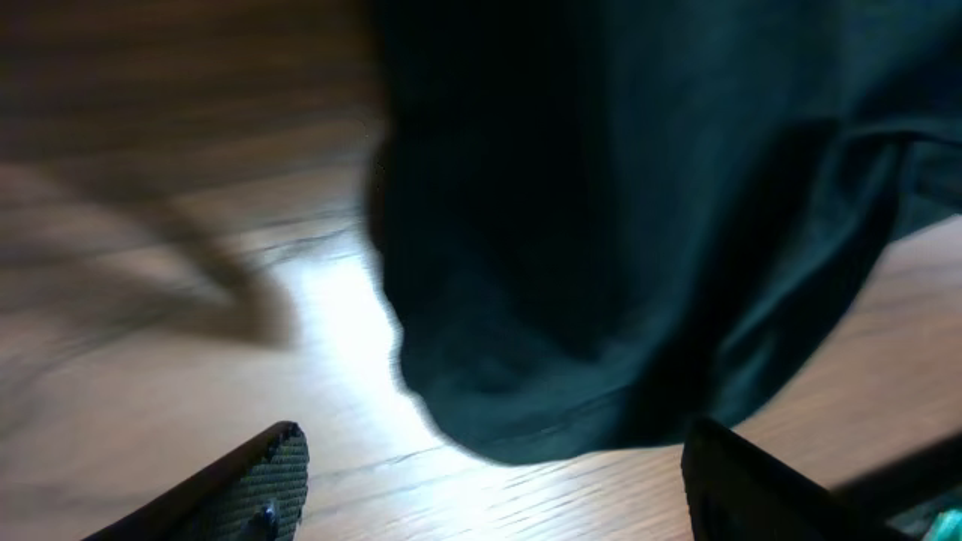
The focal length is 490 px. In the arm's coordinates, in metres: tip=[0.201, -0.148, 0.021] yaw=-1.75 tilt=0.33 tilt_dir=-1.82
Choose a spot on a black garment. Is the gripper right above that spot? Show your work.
Black garment: at (663, 158)
Spot straight below the gripper: (463, 404)
Error right in the image ≈ 0.053 m
Error up in the image ≈ 0.046 m
Image right, in the arm's axes = (cos(yaw), sin(yaw)) = (cos(-1.75), sin(-1.75)) = (-0.178, -0.984)
Image up, in the arm's axes = (-sin(yaw), cos(yaw)) = (0.984, -0.178)
Move = error right × image right + error up × image up = 0.053 × (-0.178, -0.984) + 0.046 × (0.984, -0.178) = (0.036, -0.060) m
Target = tip + move = (0.201, -0.148) + (0.036, -0.060) = (0.237, -0.208) m
Length of the move = √(0.036² + (-0.060)²) = 0.070 m
Lined up (within 0.02 m)? 0.070 ≥ 0.02, so no
